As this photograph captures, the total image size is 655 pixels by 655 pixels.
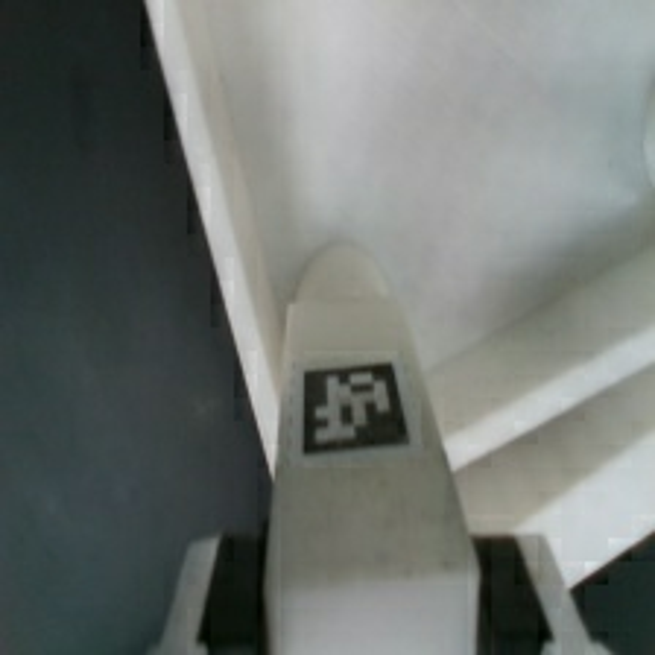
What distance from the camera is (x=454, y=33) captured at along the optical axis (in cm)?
13.7

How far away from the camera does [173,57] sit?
114 millimetres

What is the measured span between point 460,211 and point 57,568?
0.544ft

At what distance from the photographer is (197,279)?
15.2cm

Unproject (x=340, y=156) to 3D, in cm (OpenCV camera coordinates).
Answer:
(0.3, -2.9, 14.4)

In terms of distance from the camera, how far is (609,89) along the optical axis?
141 millimetres

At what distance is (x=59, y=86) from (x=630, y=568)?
22.3 centimetres

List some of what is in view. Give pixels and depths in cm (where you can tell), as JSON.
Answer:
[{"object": "held leg", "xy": [358, 410]}, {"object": "tabletop", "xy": [498, 176], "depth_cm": 14.7}]

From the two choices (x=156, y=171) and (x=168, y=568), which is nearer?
(x=156, y=171)

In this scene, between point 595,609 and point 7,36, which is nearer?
point 7,36

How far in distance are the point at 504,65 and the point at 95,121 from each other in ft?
0.407

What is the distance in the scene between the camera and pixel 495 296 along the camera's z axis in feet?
0.509

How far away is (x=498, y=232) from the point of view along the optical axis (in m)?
0.151

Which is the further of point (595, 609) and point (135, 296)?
point (595, 609)

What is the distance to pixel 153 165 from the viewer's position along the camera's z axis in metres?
0.144

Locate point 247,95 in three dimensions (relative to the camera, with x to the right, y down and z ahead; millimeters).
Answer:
(-26, -38, 139)

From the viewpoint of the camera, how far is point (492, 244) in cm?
15.1

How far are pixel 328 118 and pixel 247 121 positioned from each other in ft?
0.082
